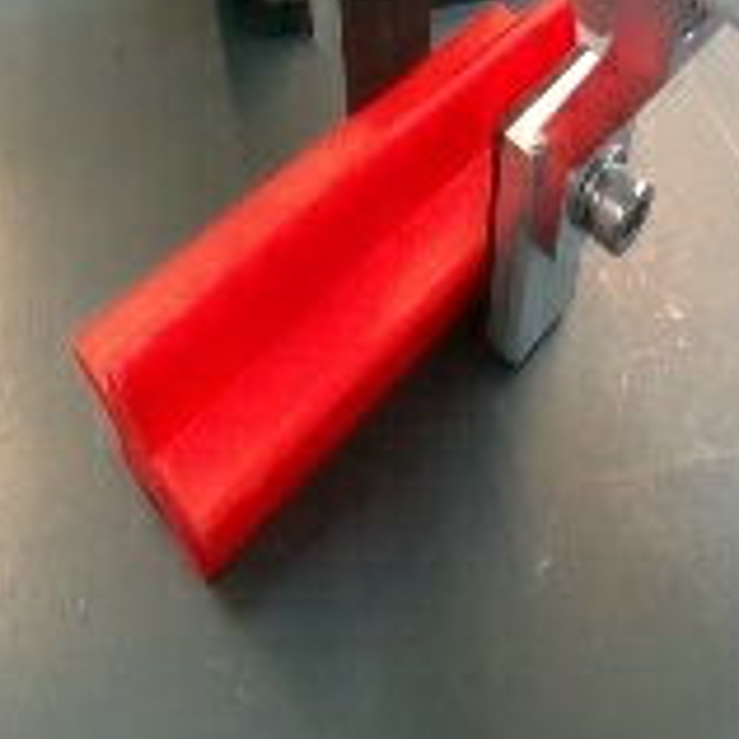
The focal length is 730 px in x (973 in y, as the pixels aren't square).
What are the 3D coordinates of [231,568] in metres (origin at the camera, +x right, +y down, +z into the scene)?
(-0.022, 0.025, 0.121)

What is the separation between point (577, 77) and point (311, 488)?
0.219 ft

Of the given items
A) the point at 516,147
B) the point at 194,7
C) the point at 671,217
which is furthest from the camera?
the point at 194,7

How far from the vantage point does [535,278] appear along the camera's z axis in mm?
124

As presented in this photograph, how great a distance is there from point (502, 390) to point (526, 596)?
0.102 feet

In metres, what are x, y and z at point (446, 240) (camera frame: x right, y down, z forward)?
(0.013, -0.017, 0.126)

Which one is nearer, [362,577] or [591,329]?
[362,577]

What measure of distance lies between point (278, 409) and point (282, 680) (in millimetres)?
32

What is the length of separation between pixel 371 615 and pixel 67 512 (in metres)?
0.05

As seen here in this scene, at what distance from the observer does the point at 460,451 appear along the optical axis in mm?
131

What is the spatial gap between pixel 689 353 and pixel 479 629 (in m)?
0.06

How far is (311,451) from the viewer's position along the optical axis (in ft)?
0.37

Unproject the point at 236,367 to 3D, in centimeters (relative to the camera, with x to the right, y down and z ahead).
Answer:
(-2.0, 0.0, 11.3)

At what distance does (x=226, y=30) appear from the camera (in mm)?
185

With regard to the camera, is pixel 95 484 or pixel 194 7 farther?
pixel 194 7

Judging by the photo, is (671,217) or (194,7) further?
(194,7)

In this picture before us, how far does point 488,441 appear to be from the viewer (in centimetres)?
13.2

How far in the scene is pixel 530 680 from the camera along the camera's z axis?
4.43 inches

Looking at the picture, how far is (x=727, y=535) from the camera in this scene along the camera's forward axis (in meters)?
0.12

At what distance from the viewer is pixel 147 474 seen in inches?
4.49

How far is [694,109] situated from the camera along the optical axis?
0.571 ft

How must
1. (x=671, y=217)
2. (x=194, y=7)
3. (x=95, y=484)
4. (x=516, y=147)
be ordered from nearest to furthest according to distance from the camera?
(x=516, y=147) < (x=95, y=484) < (x=671, y=217) < (x=194, y=7)

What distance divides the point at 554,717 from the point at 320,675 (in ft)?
0.12
